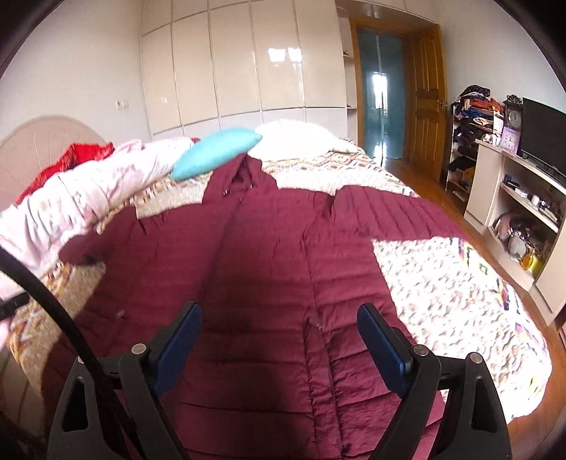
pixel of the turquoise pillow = [216, 152]
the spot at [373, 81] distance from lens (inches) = 87.5
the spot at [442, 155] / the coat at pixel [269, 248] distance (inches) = 100.9
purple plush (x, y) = Not in view.
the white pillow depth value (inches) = 34.5
